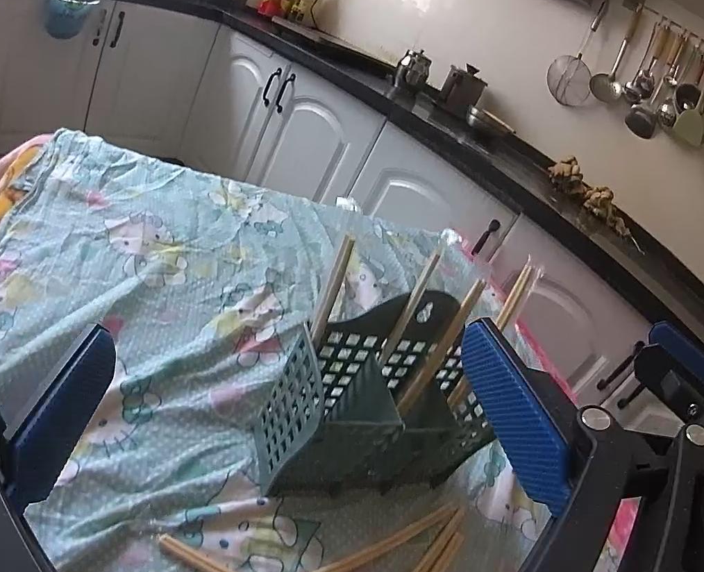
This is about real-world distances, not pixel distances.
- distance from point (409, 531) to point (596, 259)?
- 60.3 centimetres
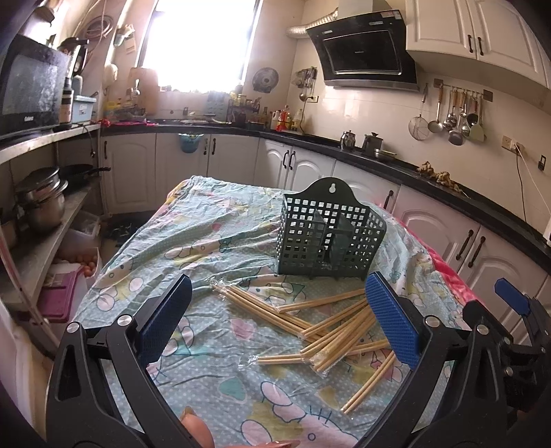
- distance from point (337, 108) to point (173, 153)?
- 138.3 centimetres
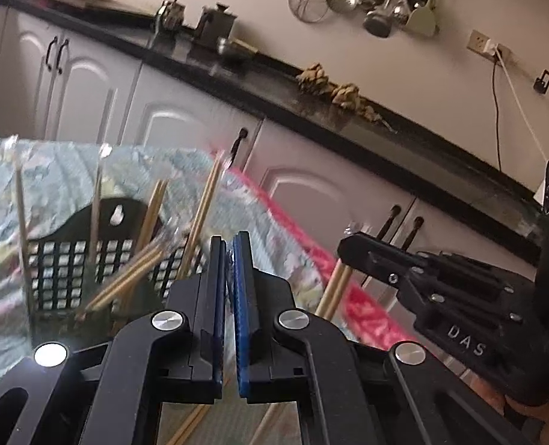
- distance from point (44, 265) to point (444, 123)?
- 125.4 centimetres
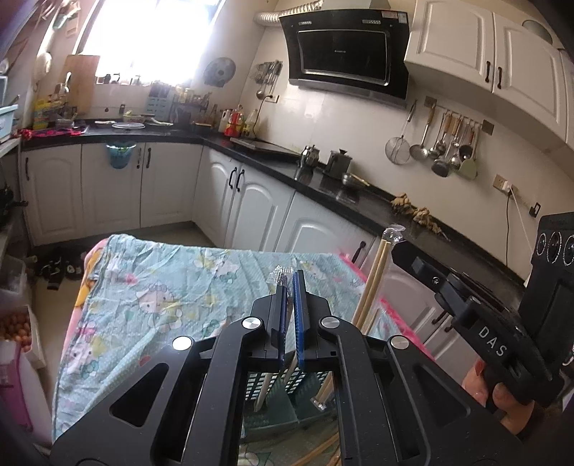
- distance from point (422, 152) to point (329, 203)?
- 68.9 centimetres
